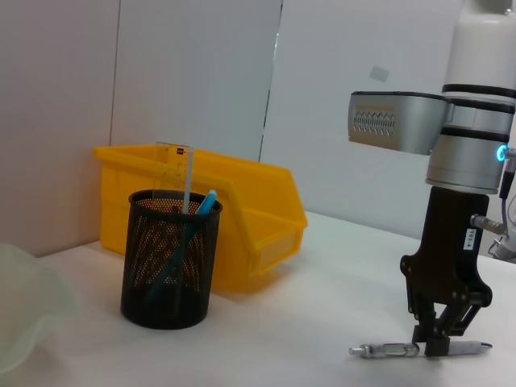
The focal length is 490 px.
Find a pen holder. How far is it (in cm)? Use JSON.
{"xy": [171, 243], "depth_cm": 40.6}
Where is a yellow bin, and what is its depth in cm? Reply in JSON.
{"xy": [264, 222], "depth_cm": 60.1}
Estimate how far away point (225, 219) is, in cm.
48.3
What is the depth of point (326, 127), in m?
0.89
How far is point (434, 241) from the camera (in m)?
0.39
